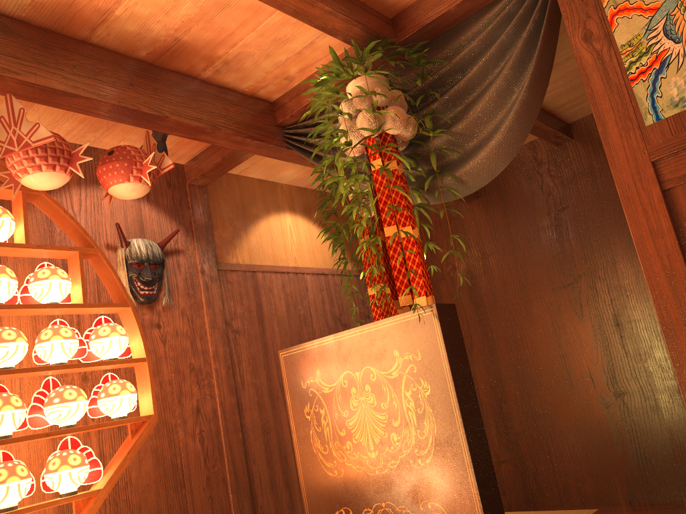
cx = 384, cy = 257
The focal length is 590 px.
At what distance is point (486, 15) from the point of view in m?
2.37

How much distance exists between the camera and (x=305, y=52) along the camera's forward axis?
2691 mm

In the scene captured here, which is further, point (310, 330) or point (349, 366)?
point (310, 330)

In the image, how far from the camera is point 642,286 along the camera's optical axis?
379cm

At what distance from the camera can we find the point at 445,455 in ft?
6.69

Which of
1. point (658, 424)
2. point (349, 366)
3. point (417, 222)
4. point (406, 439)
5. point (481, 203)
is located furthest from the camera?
point (481, 203)

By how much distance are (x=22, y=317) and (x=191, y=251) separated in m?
0.97

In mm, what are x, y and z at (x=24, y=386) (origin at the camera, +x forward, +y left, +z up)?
(2526, 1536, -553)

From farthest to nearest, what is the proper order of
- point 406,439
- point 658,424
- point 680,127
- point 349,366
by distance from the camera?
point 658,424, point 349,366, point 406,439, point 680,127

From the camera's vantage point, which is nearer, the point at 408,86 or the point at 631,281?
the point at 408,86

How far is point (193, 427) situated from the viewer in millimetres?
3062

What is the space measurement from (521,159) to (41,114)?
3.06 m

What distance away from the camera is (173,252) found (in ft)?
10.8

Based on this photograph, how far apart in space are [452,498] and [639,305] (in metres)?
2.33

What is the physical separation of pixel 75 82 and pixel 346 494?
1871mm

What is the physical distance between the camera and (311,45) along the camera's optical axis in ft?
8.68

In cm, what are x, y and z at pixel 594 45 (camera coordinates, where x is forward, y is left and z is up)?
(200, -71, 72)

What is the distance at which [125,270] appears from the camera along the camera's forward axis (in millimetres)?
2994

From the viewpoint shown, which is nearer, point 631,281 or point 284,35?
point 284,35

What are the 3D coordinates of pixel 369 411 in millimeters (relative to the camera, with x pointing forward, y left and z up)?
(2235, 57, -585)

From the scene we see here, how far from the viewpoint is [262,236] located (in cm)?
383

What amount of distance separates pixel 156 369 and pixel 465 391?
1712 millimetres

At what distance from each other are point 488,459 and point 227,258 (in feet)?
6.88
